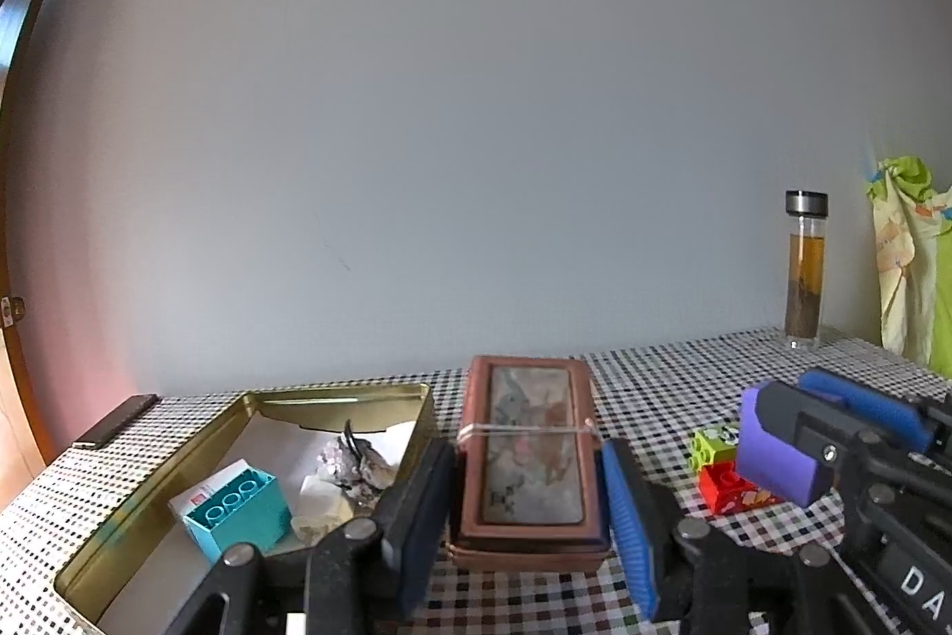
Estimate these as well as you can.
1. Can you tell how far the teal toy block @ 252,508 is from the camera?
It's roughly 19.3 cm from the lens.
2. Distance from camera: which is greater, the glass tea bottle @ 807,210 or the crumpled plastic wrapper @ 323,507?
I'd go with the glass tea bottle.
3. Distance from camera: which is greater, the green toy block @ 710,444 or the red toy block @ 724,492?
The green toy block, by depth.
